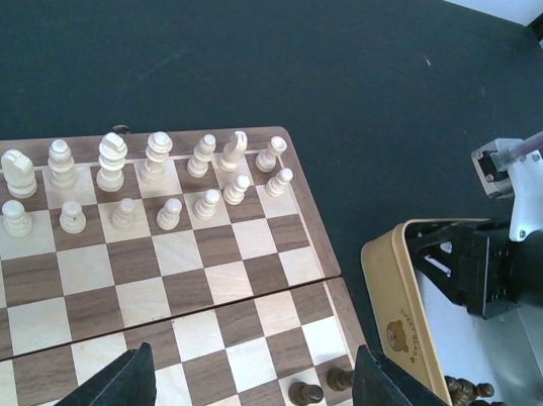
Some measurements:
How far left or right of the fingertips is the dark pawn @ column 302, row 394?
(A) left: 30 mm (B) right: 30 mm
(B)
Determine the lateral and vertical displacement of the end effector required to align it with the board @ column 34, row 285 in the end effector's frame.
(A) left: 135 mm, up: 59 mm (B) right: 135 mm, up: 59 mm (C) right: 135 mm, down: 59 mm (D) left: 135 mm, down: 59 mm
(D)
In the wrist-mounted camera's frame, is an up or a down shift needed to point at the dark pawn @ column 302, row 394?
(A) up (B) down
(B)
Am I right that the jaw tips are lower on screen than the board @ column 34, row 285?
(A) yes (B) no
(A)
